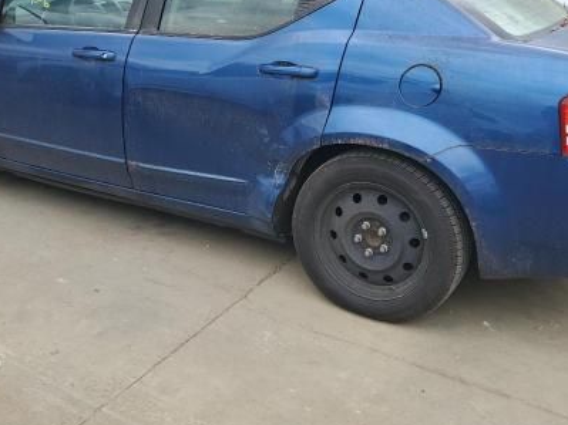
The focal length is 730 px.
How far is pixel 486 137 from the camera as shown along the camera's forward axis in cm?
271

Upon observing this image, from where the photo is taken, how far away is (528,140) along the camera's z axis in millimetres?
2648

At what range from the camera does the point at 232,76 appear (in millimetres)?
3183

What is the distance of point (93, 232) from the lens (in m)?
3.97

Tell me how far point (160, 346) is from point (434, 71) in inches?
60.5

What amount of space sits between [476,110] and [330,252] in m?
0.91

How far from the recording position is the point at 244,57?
3159 mm

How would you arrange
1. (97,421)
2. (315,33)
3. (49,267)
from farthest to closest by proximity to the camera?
(49,267)
(315,33)
(97,421)

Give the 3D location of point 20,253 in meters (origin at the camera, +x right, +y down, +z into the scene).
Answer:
(-1.34, 0.21, 3.72)

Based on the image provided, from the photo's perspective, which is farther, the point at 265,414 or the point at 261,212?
the point at 261,212

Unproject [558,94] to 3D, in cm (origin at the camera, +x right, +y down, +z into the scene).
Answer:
(98, -42, 259)

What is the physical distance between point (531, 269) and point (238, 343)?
47.2 inches

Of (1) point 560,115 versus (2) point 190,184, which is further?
(2) point 190,184

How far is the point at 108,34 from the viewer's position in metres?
3.51

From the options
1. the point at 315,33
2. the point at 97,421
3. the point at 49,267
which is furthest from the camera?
the point at 49,267

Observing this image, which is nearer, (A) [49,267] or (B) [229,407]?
(B) [229,407]

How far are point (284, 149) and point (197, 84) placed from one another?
0.52 m

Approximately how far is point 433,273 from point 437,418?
0.59m

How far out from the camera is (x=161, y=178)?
3.55 metres

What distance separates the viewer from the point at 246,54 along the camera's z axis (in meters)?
3.16

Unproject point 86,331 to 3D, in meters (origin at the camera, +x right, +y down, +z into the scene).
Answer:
(-0.82, 0.49, 3.06)

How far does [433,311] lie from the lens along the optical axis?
328 centimetres

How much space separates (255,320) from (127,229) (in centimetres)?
116
